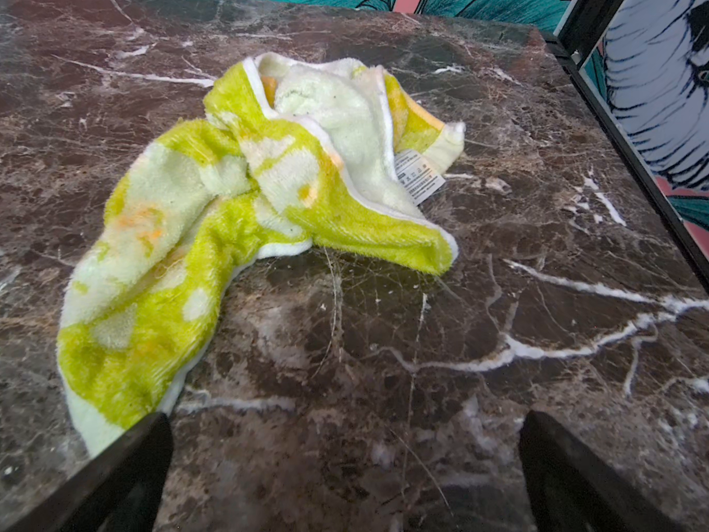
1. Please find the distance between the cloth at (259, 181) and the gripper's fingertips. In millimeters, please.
111 mm
